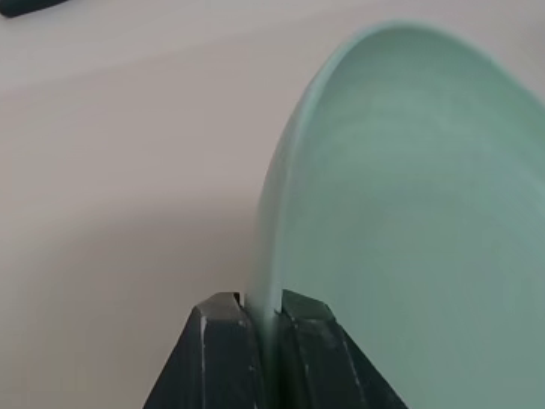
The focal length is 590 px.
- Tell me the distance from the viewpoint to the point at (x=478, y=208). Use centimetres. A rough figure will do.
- 19 centimetres
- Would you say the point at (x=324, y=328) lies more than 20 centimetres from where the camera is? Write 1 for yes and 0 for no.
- 0
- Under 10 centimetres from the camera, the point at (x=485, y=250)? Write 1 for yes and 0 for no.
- 0
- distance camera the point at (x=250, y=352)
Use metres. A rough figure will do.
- 0.07 metres
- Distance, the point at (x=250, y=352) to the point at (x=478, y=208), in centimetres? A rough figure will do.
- 14 centimetres
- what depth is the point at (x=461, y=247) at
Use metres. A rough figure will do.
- 0.18 metres
